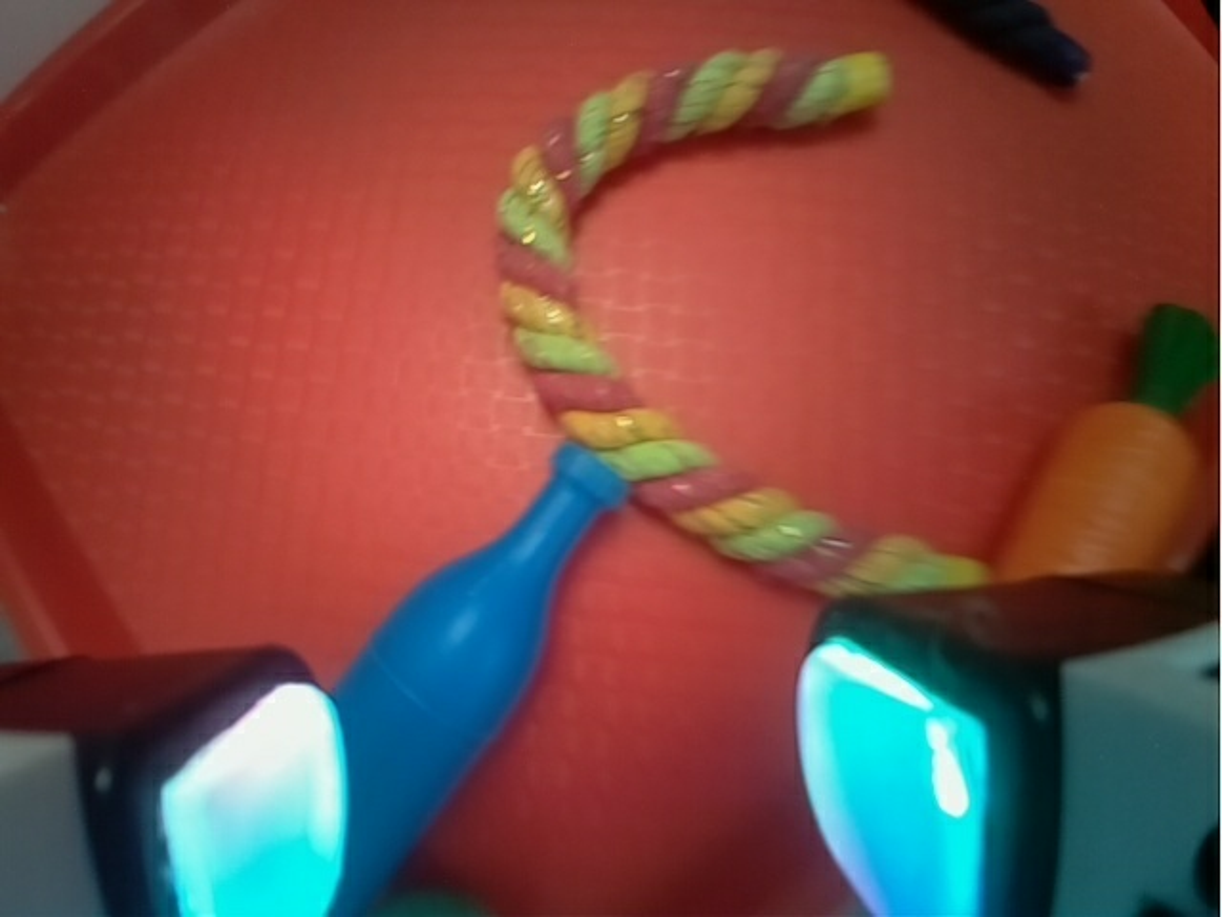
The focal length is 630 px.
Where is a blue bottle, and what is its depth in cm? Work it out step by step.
Location: (440, 679)
Edges: (383, 627), (507, 716)
Size in the image = √((507 − 383)² + (716 − 627)²) = 153 px
Actual size ≈ 3.0 cm
Depth = focal length × actual size / size in the image = 630 × 3.0 / 153 = 12.4 cm
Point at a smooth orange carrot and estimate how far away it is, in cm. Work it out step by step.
Location: (1110, 497)
Edges: (1066, 430), (1192, 493)
Size in the image = √((1192 − 1066)² + (493 − 430)²) = 141 px
Actual size ≈ 2.9 cm
Depth = focal length × actual size / size in the image = 630 × 2.9 / 141 = 13.0 cm
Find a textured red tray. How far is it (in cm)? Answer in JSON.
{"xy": [270, 411], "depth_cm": 15.9}
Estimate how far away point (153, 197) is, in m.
0.17
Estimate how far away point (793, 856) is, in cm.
13.4
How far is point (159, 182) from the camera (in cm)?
16.9
